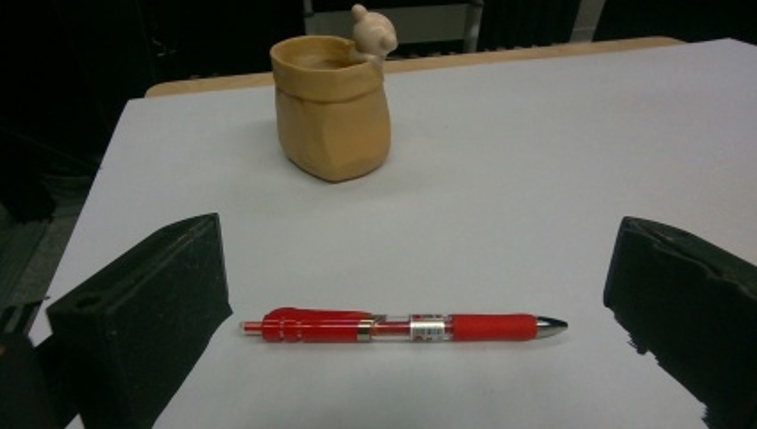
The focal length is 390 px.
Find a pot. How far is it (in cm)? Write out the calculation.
Position in the image: (332, 106)
Opposite edges: (276, 100), (384, 90)
Size in pixels = sqrt((384 - 276)^2 + (100 - 90)^2) = 108 px
Actual size: about 7.3 cm
Depth = focal length * actual size / size in pixels = 390 * 7.3 / 108 = 26.4 cm
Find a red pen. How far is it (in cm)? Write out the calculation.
Position in the image: (402, 328)
Opposite edges: (241, 325), (566, 325)
Size in pixels = 566 - 241 = 325 px
Actual size: about 15.1 cm
Depth = focal length * actual size / size in pixels = 390 * 15.1 / 325 = 18.1 cm
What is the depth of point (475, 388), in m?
0.164
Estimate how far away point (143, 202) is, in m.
0.257
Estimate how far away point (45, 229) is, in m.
1.153
